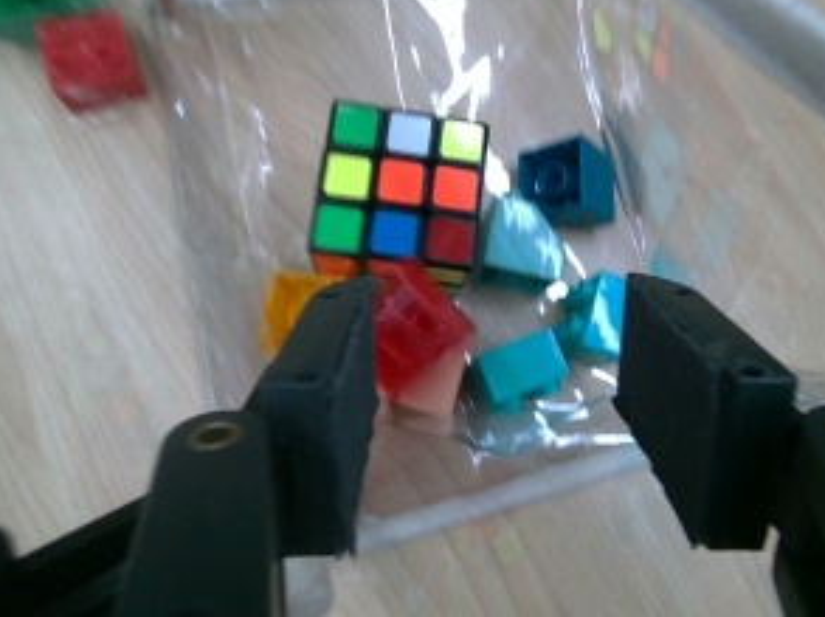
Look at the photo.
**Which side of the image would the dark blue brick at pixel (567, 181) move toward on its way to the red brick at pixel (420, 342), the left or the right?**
left

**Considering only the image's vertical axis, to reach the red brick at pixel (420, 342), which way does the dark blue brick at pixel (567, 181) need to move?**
down

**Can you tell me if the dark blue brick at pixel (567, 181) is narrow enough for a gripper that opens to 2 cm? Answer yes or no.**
no

